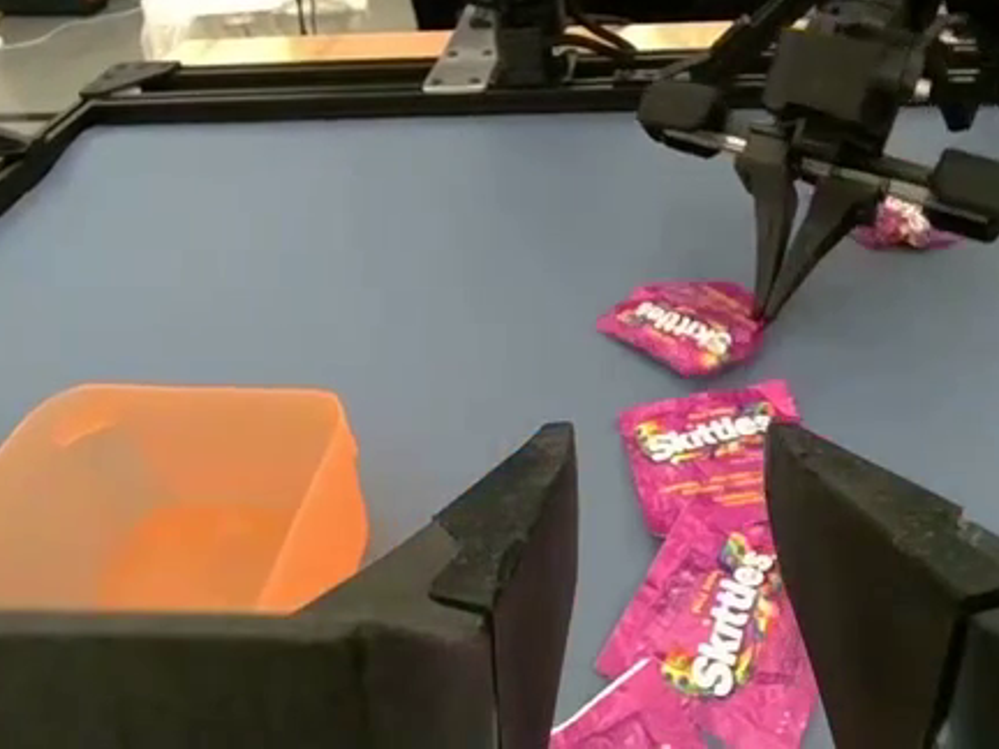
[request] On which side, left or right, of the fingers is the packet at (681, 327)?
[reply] right
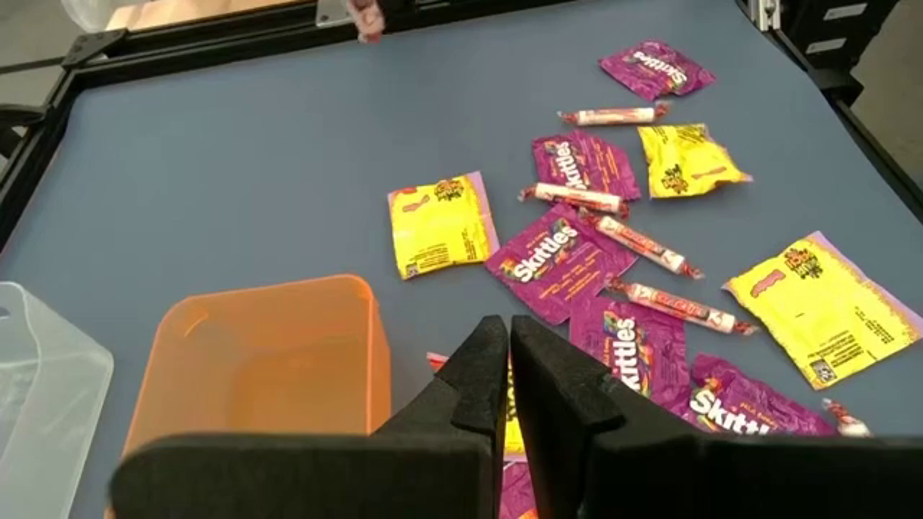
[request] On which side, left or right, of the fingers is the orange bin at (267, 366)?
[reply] left
